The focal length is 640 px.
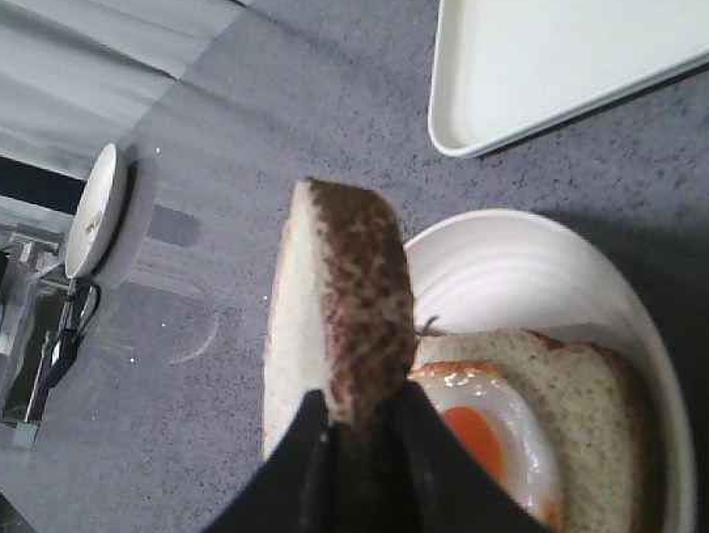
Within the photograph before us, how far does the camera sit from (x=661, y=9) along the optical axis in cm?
25.5

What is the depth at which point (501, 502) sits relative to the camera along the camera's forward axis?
0.077 metres

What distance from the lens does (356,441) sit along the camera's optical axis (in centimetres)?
9.5

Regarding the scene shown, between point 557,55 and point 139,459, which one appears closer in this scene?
point 557,55

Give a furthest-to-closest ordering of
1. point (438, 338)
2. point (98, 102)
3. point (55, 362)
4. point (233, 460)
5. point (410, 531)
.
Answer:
1. point (98, 102)
2. point (55, 362)
3. point (233, 460)
4. point (438, 338)
5. point (410, 531)

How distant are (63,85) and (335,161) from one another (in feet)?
2.329

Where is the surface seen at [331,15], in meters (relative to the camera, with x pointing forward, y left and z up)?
(0.520, 0.018, 0.203)

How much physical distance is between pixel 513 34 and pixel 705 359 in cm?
19.1

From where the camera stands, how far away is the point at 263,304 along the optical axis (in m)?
0.465

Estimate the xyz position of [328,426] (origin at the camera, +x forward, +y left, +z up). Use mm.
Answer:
(97, 4, -24)

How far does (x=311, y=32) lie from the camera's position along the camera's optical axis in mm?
542

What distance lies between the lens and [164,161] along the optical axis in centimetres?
82.3

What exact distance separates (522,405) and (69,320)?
95.0cm

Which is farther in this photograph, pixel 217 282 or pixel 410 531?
pixel 217 282

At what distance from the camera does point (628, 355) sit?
0.701 feet

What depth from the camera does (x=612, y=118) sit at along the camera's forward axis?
0.850ft

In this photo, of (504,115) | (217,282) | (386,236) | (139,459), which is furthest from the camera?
(139,459)

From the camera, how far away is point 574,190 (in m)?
0.264

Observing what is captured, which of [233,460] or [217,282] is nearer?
[233,460]

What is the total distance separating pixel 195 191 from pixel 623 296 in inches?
21.61

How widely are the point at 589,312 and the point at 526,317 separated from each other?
32 mm

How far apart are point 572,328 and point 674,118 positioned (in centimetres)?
8.5

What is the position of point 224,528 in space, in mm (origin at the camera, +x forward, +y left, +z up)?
(73, 15, -29)
